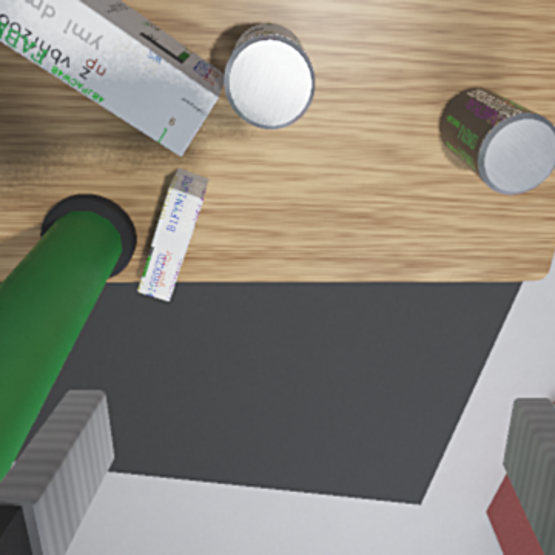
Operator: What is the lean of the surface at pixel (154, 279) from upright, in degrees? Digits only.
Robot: 90
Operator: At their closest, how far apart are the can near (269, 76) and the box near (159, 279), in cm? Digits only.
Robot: 9.2
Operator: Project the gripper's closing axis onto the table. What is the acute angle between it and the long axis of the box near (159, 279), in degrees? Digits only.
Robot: 69
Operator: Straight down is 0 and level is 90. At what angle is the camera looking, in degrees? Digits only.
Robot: 28
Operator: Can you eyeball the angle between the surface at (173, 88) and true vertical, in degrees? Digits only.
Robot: 90
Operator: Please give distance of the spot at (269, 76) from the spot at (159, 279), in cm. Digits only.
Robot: 23.2
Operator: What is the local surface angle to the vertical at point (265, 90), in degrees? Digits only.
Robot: 90
